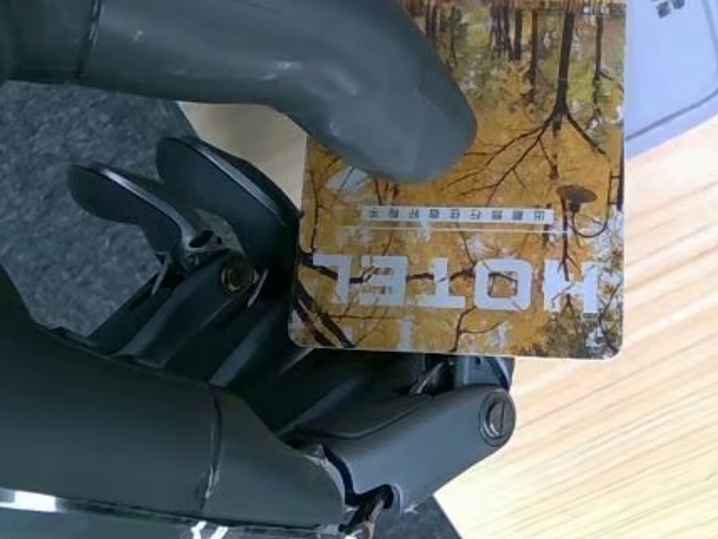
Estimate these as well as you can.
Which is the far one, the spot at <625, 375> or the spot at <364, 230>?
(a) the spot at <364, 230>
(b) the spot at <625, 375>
(b) the spot at <625, 375>
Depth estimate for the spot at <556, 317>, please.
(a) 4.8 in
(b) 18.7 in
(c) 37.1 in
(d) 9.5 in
(a) 4.8 in
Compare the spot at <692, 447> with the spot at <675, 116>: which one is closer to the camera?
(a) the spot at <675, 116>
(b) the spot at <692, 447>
(a) the spot at <675, 116>
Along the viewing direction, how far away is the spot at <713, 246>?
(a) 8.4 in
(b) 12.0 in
(a) 8.4 in
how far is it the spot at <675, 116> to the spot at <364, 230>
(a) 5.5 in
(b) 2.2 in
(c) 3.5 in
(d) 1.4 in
(c) 3.5 in
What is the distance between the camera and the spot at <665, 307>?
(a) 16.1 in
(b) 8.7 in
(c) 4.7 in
(b) 8.7 in
